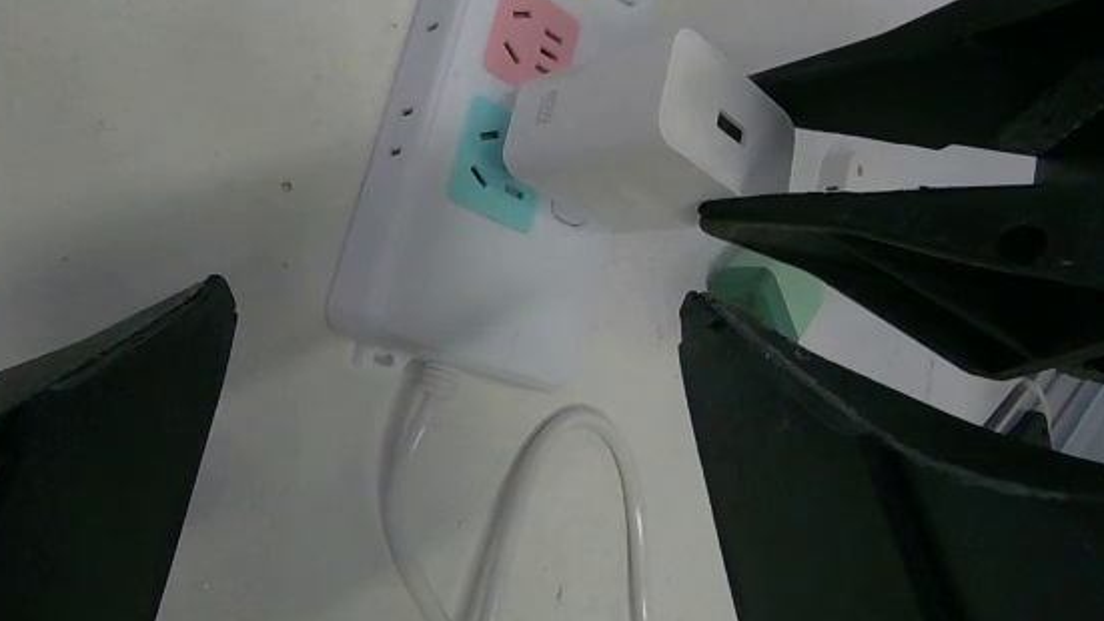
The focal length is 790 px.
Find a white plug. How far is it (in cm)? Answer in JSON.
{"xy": [636, 137], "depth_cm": 18.2}
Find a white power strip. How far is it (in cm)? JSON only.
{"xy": [467, 273], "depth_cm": 23.0}
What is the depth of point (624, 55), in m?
0.194
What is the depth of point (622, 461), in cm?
30.5
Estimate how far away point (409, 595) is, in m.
0.246
